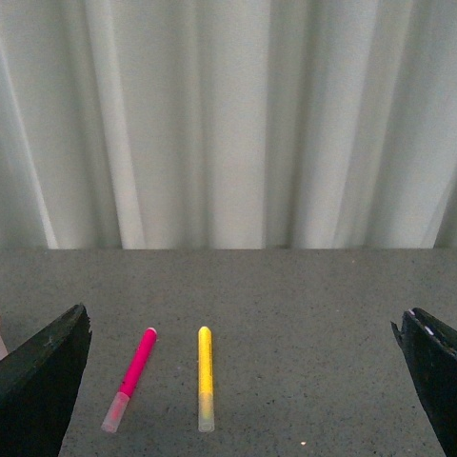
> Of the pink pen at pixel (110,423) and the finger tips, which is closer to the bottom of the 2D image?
the pink pen at pixel (110,423)
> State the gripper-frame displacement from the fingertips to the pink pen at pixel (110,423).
left 4.0 inches, down 10.6 inches and forward 5.7 inches
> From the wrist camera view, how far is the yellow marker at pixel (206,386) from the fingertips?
12.6 inches
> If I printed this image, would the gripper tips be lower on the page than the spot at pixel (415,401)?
no
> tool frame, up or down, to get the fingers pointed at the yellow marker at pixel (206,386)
down
